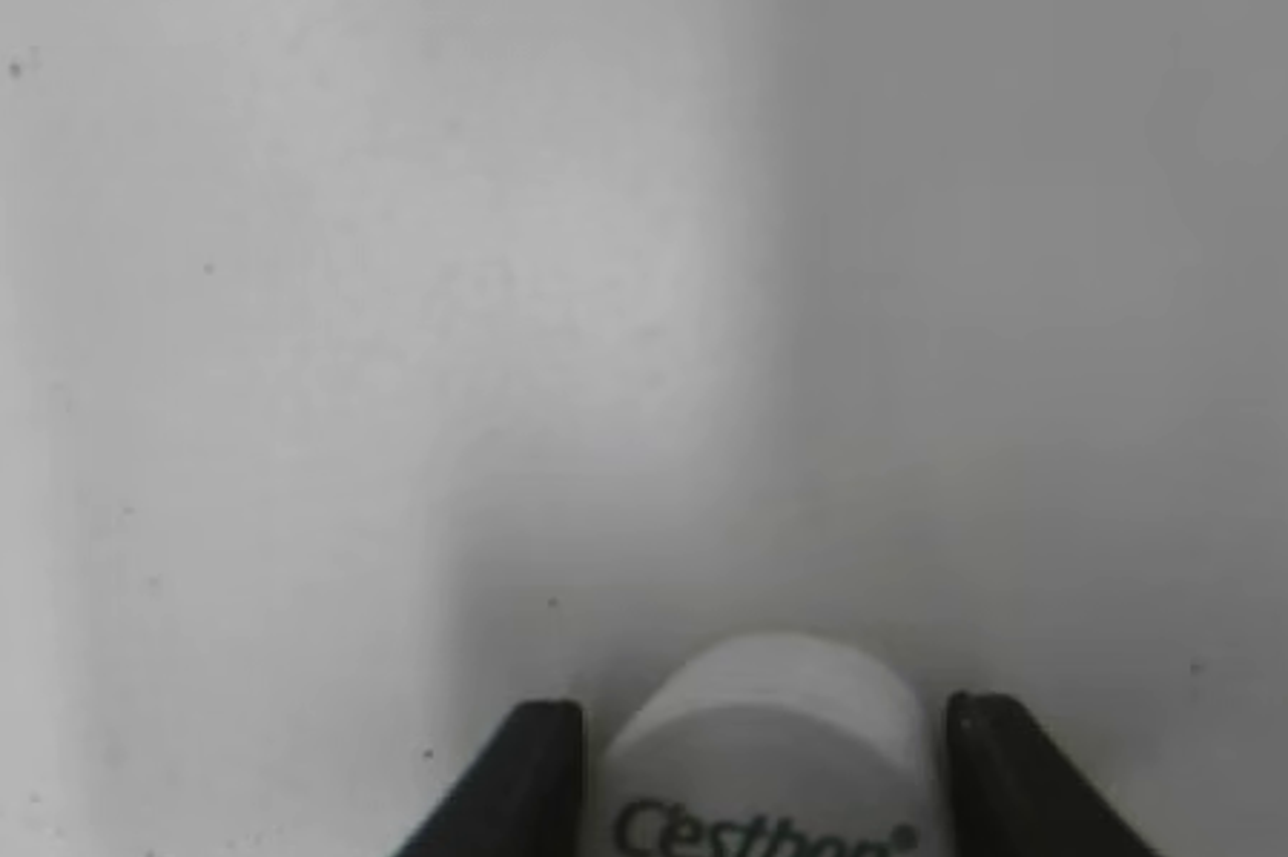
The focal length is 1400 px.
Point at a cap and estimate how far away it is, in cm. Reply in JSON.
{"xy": [764, 844], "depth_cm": 10.8}
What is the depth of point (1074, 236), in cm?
11.1
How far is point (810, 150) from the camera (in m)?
0.111
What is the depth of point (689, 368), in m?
0.116
